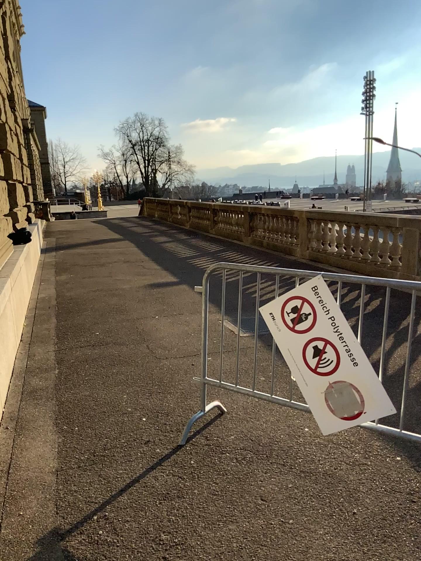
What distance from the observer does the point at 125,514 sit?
227 cm

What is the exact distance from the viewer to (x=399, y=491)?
245 cm

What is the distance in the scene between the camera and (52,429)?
307 cm

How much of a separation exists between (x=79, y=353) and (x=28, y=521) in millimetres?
2329

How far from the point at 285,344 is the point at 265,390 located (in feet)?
3.79

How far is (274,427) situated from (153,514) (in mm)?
1111

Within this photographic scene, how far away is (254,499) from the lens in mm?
2387

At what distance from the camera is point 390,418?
2561 millimetres

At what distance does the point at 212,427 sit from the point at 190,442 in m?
0.24

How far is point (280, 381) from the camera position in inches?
151

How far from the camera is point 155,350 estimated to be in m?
4.54

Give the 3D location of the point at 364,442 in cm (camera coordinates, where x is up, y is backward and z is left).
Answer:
(-105, -287, -96)

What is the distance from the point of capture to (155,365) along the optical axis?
417 centimetres

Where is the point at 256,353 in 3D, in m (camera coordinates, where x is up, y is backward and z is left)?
(-0.74, -4.35, -0.44)

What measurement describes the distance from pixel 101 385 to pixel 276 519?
1.95 m

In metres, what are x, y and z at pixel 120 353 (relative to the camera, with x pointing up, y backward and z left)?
(-0.76, -4.48, 0.87)

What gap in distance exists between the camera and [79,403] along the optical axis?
3.45 metres

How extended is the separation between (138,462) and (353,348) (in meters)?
1.40
